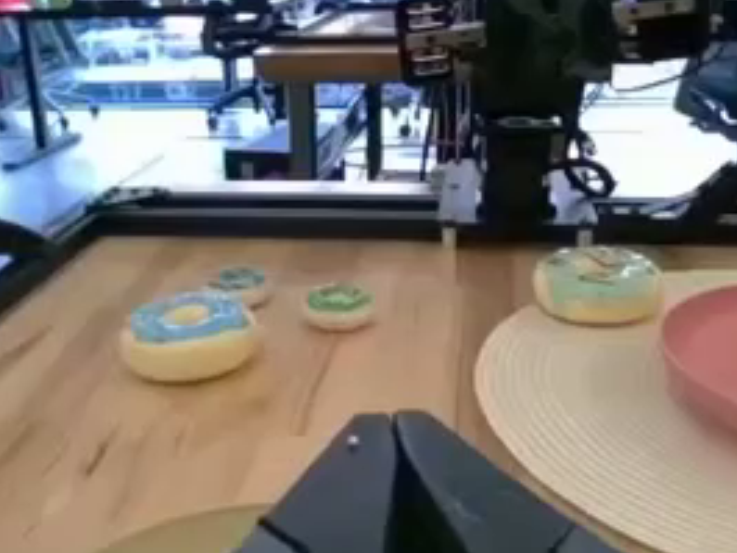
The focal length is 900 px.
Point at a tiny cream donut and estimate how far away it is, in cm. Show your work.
Pixel: (596, 282)
Edges: (535, 286), (657, 286)
Size in pixels = 657 - 535 = 122 px
True size: about 7.8 cm
Depth = focal length * true size / size in pixels = 900 * 7.8 / 122 = 57.5 cm
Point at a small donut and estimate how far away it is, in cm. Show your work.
Pixel: (337, 304)
Edges: (304, 307), (374, 307)
Size in pixels = 374 - 304 = 70 px
True size: about 4.6 cm
Depth = focal length * true size / size in pixels = 900 * 4.6 / 70 = 59.1 cm
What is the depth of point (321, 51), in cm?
210.3
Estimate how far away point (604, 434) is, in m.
0.450
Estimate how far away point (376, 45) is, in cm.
208.1
